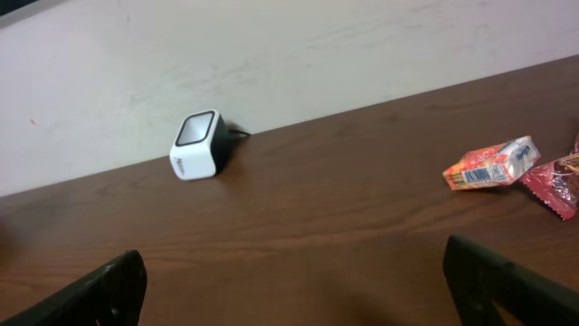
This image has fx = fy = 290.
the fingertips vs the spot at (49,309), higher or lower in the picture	higher
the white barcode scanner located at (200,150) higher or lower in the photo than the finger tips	higher
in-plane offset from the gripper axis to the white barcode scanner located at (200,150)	149 millimeters to the left, 118 millimeters down
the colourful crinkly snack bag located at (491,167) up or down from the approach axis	down
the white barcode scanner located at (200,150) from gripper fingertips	432 millimeters
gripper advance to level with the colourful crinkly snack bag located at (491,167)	186 millimeters
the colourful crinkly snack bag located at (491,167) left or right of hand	right
